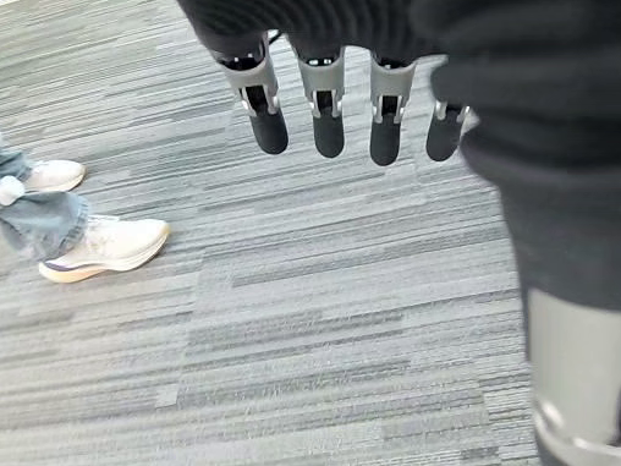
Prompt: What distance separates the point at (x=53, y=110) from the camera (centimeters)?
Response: 115.1 cm.

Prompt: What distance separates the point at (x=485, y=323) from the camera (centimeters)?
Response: 49.3 cm.

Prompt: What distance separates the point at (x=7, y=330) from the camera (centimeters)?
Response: 70.5 cm.

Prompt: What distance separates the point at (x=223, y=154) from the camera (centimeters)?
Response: 87.8 cm.

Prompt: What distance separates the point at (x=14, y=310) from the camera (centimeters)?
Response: 73.0 cm.

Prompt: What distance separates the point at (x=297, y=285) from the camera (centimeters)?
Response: 61.1 cm.

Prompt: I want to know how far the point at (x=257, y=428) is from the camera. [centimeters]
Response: 49.3 cm.

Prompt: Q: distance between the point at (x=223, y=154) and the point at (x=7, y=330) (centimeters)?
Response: 50.6 cm.

